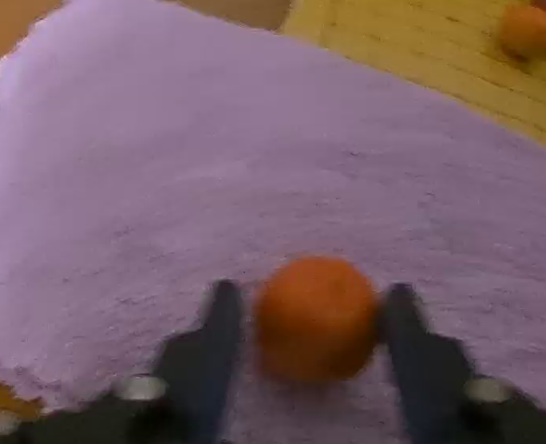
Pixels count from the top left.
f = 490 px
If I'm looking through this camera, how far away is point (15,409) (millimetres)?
118 millimetres
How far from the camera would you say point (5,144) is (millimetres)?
151 millimetres
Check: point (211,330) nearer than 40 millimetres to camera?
no
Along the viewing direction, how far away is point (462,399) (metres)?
0.078 metres
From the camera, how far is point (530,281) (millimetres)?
165 millimetres
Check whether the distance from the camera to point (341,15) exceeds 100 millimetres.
yes
